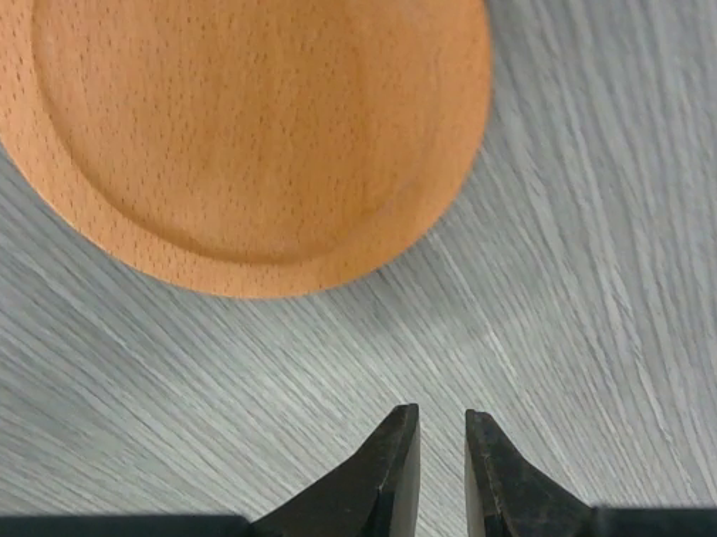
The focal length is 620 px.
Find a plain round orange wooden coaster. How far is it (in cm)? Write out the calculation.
Pixel: (243, 135)
Edge pixels: (6, 148), (477, 148)
Size in the image = 477 - 6 = 471 px
Physical size ≈ 8.7 cm
Depth = focal length × physical size / size in the image = 620 × 8.7 / 471 = 11.5 cm
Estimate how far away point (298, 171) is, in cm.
12.2
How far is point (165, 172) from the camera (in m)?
0.12
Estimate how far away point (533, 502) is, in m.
0.09
